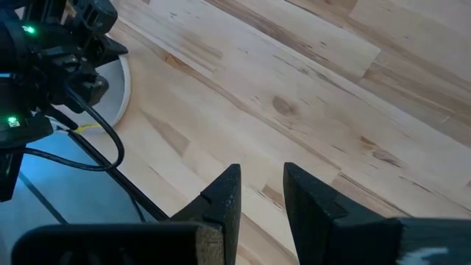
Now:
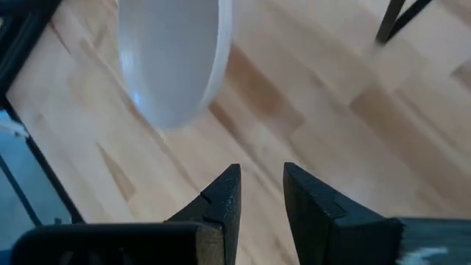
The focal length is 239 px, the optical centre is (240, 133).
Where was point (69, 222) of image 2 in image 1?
[128, 200]
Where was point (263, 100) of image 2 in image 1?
out of view
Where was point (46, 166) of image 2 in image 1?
[93, 152]
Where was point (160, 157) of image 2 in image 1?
[207, 96]
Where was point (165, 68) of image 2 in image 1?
out of view
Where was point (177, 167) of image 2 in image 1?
[229, 99]
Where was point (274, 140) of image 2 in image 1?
[331, 28]
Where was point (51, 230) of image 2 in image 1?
on the gripper
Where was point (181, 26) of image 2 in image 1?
out of view
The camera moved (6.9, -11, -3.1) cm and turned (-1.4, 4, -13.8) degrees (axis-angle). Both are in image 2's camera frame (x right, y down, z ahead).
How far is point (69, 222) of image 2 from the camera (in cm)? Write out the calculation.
Same point in image 1: (128, 200)
Lens distortion: small
With the camera's turn undone = (128, 200) rotated by (1.4, -4, 13.8) degrees = (95, 165)
Shift in y = 165 - 222 = -57 px
Pixels from centre = 165 - 133 = 32 px
Depth = (focal length * move down - pixels from centre * move ahead) / shift = (239 * (-11) - 32 * (-3.1)) / (-57) = (-2629 - (-99.2)) / (-57) = -2529.8 / (-57) = 44.4 cm
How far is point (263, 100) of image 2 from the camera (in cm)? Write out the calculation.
Same point in image 1: out of view, so can't triangulate
Depth: about 31.1 cm
